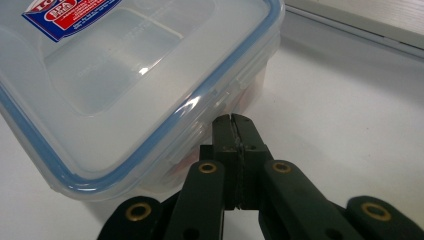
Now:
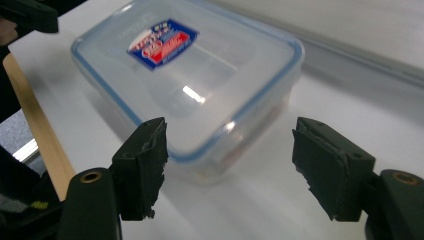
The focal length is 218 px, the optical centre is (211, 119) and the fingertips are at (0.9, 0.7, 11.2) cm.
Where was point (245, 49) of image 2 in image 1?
[198, 6]
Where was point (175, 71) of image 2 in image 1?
[92, 40]
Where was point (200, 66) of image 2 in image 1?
[130, 33]
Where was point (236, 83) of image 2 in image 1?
[185, 55]
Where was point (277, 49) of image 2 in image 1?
[245, 5]
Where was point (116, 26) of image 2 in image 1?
out of view
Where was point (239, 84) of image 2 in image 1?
[189, 56]
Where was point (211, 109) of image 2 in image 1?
[146, 93]
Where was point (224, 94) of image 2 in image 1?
[166, 72]
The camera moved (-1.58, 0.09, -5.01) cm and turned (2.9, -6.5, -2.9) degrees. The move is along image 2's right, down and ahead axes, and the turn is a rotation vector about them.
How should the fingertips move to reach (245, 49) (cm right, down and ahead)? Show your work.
Same point in image 1: (198, 6)
Lens distortion: small
Corrected for the turn = (198, 6) rotated by (-2.9, 6.5, 2.9) degrees = (228, 20)
Shift in y = 20 − 49 = -29 px
Pixels from centre = 20 − 119 = -99 px
Depth = (focal length × move down − pixels from centre × move ahead) / shift = (218 × 0.09 − (-99) × (-5.01)) / (-29) = (19.62 − 495.99) / (-29) = -476.37 / (-29) = 16.4 cm
Right of the camera = (x − centre x) × depth / focal length = (245 − 211) × 16.4 / 218 = 2.6 cm
Down from the camera = (y − centre y) × depth / focal length = (49 − 119) × 16.4 / 218 = -5.3 cm
From the fingertips = (right, down, depth) − fingertips = (2.6, -5.3, 16.4) − (0.9, 0.7, 11.2) = (1.7, -6.0, 5.2) cm
Is that point where the fingertips would close? no
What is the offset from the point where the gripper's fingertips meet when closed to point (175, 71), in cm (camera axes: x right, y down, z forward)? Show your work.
Same point in image 1: (92, 40)
Lens distortion: small
Corrected for the turn = (92, 40) rotated by (-2.9, 6.5, 2.9) degrees = (128, 51)
Shift in x = 128 − 175 = -47 px
Pixels from centre = 128 − 211 = -83 px
Depth = (focal length × move right − pixels from centre × move ahead) / shift = (218 × (-1.58) − (-83) × (-5.01)) / (-47) = (-344.44 − 415.83) / (-47) = -760.27 / (-47) = 16.2 cm
Right of the camera = (x − centre x) × depth / focal length = (175 − 211) × 16.2 / 218 = -2.7 cm
Down from the camera = (y − centre y) × depth / focal length = (71 − 119) × 16.2 / 218 = -3.6 cm
From the fingertips = (right, down, depth) − fingertips = (-2.7, -3.6, 16.2) − (0.9, 0.7, 11.2) = (-3.6, -4.3, 5.0) cm
Is that point where the fingertips would close? no
